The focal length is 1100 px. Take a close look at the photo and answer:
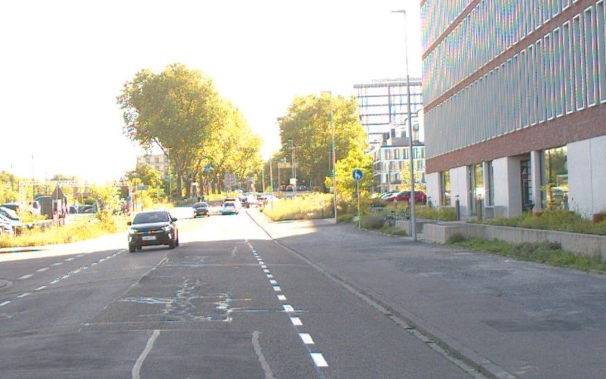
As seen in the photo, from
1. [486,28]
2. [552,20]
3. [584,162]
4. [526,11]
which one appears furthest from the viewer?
[486,28]

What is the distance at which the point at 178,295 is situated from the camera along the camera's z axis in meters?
19.1

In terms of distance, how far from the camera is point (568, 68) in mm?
38136

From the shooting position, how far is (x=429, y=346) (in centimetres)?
1202

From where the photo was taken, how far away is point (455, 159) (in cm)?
6357

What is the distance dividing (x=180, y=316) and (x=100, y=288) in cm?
691

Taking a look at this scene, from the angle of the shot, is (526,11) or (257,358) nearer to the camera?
(257,358)

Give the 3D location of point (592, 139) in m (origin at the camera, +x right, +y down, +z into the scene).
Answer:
(9.24, -1.52, 35.65)

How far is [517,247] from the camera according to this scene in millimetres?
29284

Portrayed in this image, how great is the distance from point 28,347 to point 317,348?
3.19 meters

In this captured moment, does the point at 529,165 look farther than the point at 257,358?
Yes

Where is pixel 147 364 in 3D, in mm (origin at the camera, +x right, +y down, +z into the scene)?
(-1468, 1577, 10338)

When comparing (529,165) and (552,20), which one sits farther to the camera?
(529,165)

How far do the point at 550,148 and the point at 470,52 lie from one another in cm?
1598

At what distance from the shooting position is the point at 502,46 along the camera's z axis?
161 ft

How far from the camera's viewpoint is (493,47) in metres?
50.8

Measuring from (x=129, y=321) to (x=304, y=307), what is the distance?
296 centimetres

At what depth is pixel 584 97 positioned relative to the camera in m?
36.3

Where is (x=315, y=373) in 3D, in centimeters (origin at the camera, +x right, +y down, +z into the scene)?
(11, 160, 1007)

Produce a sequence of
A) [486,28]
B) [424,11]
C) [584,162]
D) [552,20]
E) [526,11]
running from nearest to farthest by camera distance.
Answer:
[584,162] < [552,20] < [526,11] < [486,28] < [424,11]

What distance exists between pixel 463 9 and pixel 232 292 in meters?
42.0

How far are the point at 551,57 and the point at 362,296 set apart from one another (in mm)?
24344

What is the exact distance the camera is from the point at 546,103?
41425 mm
